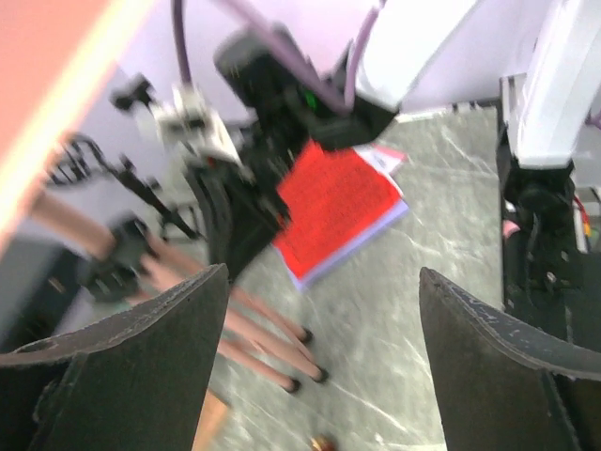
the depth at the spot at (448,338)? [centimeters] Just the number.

10.6

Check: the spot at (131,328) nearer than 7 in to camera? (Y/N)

Y

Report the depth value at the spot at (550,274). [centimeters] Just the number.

44.6

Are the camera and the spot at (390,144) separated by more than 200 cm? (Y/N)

N

